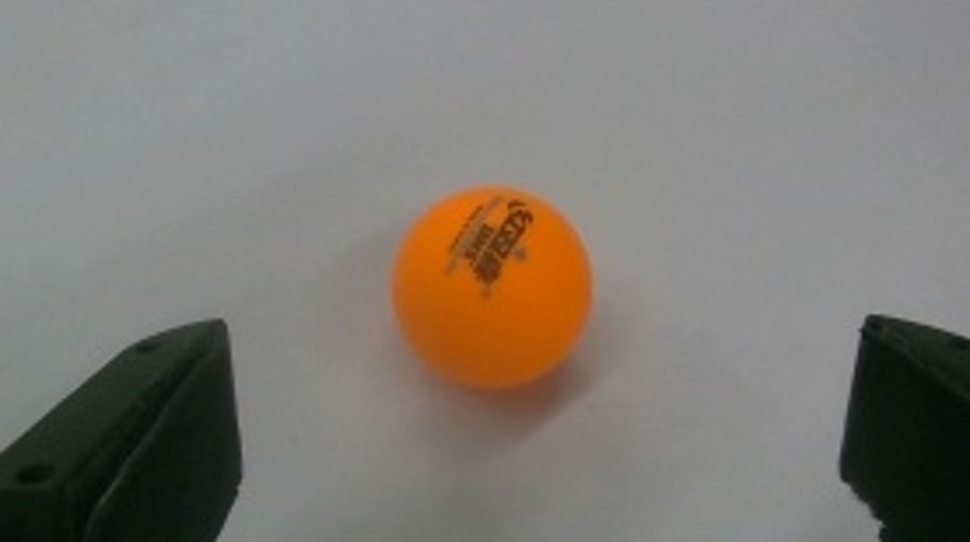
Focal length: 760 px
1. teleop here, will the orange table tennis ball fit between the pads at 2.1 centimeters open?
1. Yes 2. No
2.
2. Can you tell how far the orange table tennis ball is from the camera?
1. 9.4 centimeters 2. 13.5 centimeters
2.
